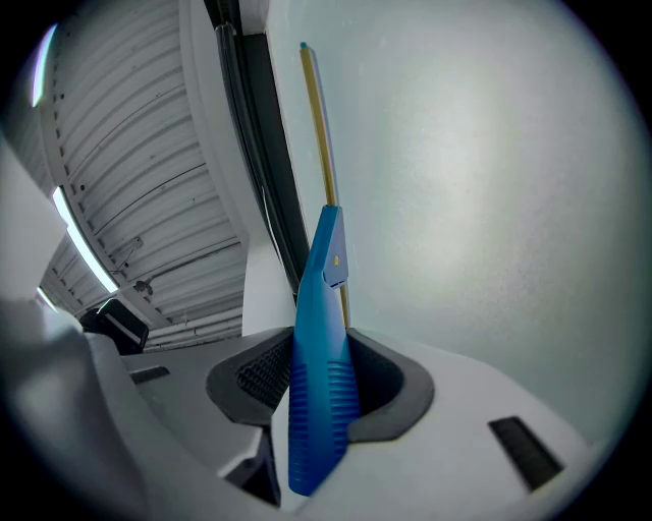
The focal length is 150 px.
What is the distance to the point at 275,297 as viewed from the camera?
65.6 cm

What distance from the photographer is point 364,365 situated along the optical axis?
73mm

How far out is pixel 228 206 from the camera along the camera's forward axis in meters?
1.04

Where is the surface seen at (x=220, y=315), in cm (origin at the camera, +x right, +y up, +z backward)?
(-112.0, -62.7, -142.3)

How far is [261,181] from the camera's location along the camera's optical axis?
305 millimetres

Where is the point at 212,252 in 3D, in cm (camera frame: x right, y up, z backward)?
(-116.0, 5.6, -139.4)

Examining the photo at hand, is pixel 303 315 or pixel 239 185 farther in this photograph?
pixel 239 185

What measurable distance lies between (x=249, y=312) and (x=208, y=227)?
1.13 m

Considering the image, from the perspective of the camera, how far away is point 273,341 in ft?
0.24

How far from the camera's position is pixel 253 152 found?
0.27 m

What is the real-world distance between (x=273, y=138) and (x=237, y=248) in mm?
1421

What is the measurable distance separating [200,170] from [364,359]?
1554 mm

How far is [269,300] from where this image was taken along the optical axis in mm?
647

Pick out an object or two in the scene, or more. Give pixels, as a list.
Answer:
- window glass [488,182]

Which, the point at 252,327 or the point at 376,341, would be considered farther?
the point at 252,327

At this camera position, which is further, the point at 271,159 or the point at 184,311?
the point at 184,311

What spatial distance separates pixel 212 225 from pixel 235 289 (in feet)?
2.79

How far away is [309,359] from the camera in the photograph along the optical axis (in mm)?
73
